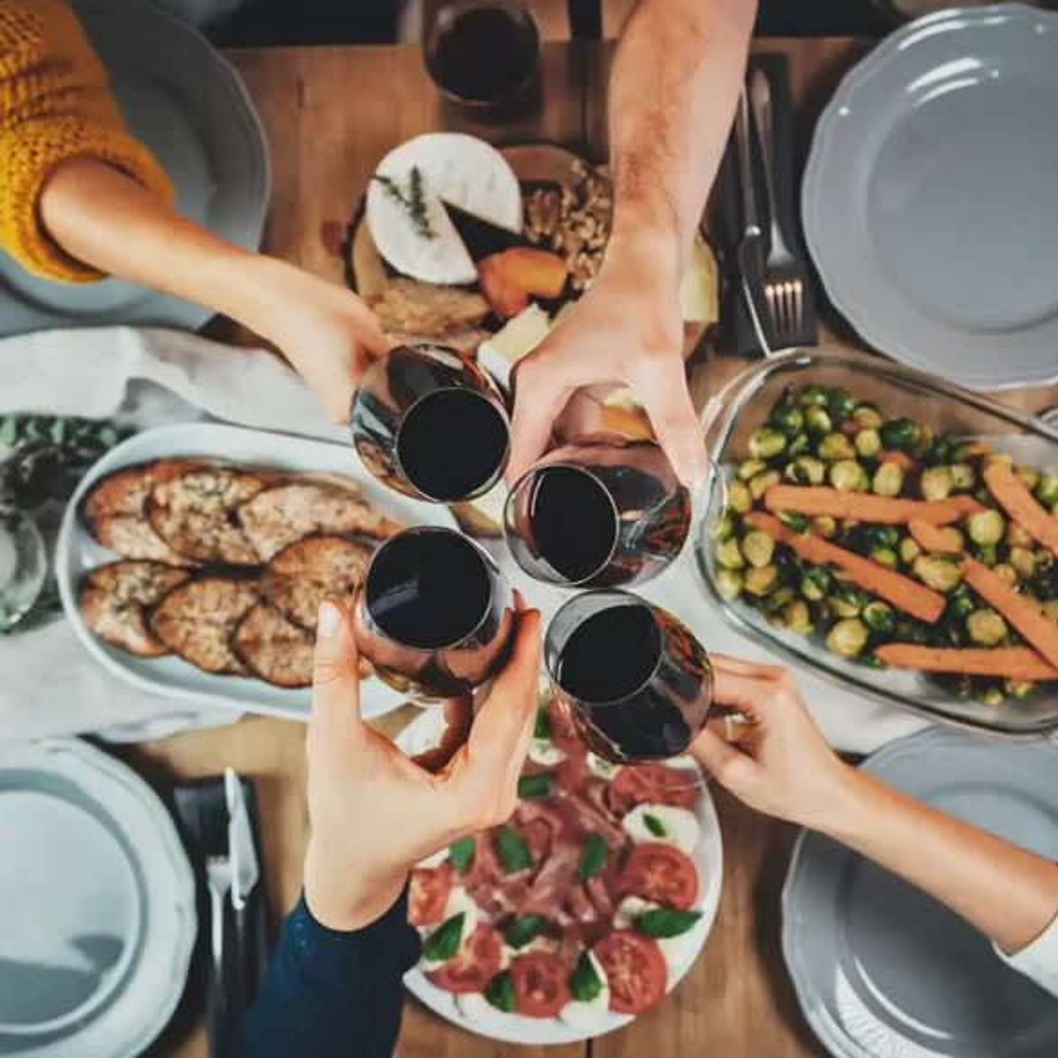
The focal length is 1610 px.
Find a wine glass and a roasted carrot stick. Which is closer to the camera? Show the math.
Wine glass: at (599, 514), depth ≈ 97.0 cm
Roasted carrot stick: at (867, 505), depth ≈ 114.0 cm
Compare the depths: 97.0 < 114.0
Closer: wine glass
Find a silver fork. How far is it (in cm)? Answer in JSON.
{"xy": [778, 250], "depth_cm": 113.5}
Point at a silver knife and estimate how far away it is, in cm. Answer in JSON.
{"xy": [749, 234], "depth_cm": 113.2}
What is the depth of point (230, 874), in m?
1.129
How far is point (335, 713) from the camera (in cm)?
87.5
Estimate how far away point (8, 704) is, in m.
1.146
